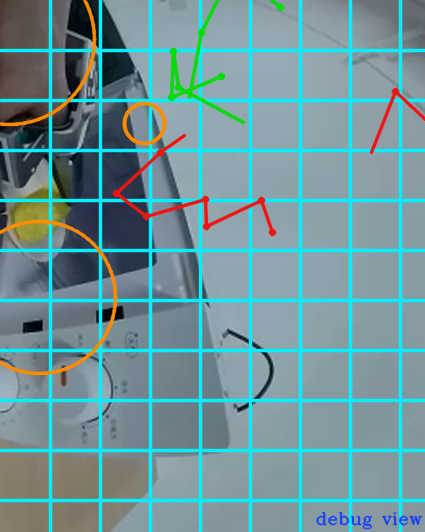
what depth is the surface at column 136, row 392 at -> 12.2 cm.
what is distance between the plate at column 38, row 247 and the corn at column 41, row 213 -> 5.4 cm.
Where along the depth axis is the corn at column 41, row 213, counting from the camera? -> 21.7 cm.
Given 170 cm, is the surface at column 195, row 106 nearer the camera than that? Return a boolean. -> True
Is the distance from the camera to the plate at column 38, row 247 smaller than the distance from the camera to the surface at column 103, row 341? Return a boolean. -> False
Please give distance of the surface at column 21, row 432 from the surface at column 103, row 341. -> 8.4 cm.
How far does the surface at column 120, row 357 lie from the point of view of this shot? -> 12.9 cm.
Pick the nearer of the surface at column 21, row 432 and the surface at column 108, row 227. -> The surface at column 21, row 432.
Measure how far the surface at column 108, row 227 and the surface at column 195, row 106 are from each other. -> 80.3 cm.
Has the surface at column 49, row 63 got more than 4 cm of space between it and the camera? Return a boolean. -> True
